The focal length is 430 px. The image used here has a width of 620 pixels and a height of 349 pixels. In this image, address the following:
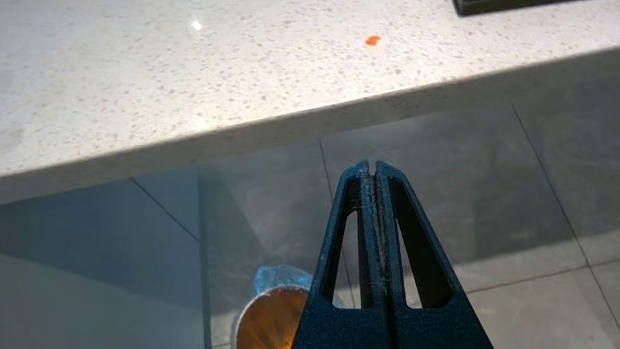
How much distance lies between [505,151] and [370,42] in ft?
3.278

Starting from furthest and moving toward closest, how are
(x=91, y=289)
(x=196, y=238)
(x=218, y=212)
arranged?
(x=218, y=212) > (x=196, y=238) > (x=91, y=289)

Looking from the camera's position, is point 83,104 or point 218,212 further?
point 218,212

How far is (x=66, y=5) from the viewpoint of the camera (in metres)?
0.443

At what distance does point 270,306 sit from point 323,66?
0.608 m

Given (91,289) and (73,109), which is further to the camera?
(91,289)

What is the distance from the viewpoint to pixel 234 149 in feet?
1.208

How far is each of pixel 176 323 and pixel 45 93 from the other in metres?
0.600

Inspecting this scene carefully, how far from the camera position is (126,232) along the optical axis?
751 mm

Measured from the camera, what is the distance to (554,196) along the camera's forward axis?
3.748 feet

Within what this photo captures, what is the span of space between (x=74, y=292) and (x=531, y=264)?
99.9 centimetres

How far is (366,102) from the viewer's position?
34.6 centimetres

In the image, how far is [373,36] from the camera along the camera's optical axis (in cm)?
37.3

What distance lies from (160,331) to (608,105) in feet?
4.431

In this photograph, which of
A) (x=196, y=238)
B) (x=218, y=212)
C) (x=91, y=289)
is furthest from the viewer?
(x=218, y=212)

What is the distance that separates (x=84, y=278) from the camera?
23.83 inches

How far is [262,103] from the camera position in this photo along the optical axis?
349mm

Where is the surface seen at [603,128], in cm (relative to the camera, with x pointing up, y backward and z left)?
(13.4, -122.4, -85.4)

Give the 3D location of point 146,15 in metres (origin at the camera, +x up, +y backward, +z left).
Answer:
(0.147, -0.421, 0.152)

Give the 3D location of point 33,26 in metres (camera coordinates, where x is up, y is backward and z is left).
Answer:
(0.139, -0.433, 0.262)

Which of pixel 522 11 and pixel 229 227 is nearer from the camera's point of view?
pixel 522 11

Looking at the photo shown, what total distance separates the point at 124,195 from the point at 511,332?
35.37 inches

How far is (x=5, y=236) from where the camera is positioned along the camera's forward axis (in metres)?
0.487
